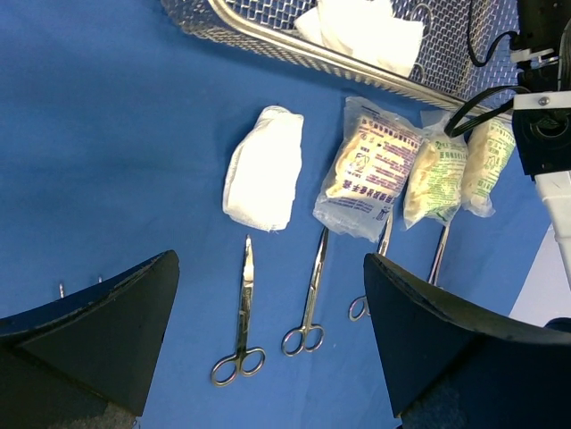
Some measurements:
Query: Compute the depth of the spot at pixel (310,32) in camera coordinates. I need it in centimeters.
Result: 23.0
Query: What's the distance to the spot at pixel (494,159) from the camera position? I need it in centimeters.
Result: 39.2
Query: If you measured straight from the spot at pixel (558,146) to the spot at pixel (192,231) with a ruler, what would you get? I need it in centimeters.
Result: 26.0
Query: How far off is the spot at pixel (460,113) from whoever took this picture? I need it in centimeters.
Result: 26.7
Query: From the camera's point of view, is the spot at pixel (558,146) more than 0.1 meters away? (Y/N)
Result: Y
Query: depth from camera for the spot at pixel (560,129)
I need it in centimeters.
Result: 23.5
